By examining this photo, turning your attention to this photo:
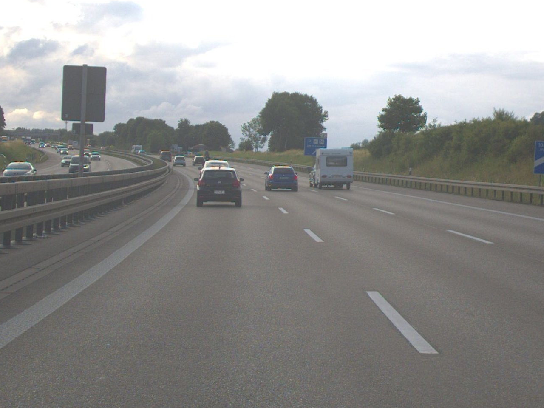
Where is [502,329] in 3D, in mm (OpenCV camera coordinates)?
(2169, 1173, 13718)

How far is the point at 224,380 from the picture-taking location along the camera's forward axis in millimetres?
10247

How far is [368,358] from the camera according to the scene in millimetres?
11472

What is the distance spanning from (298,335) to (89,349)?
208 cm

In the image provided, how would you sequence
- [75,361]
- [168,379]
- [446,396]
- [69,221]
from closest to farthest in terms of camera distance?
[446,396], [168,379], [75,361], [69,221]

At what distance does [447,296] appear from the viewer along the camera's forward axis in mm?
17023

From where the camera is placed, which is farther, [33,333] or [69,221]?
[69,221]

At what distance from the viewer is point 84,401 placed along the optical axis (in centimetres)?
931

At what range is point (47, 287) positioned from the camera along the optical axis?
1774 cm

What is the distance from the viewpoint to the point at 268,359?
37.3 ft

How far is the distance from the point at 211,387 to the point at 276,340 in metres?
2.63

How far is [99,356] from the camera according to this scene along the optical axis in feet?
37.6

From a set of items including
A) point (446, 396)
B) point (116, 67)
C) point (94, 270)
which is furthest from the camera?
point (116, 67)

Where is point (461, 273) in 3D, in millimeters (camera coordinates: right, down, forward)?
(2636, 962, 20278)

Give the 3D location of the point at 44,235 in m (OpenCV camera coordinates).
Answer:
(-4.31, 0.60, 27.70)

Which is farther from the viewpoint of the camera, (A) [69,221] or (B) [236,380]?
(A) [69,221]

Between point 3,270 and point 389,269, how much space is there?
552 centimetres

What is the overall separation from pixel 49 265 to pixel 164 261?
82.3 inches

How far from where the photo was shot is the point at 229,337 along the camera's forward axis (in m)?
12.8

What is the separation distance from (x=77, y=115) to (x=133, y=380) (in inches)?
1298

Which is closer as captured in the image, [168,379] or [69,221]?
[168,379]

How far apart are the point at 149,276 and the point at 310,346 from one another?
25.3ft

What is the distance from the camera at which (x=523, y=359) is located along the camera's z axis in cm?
1157
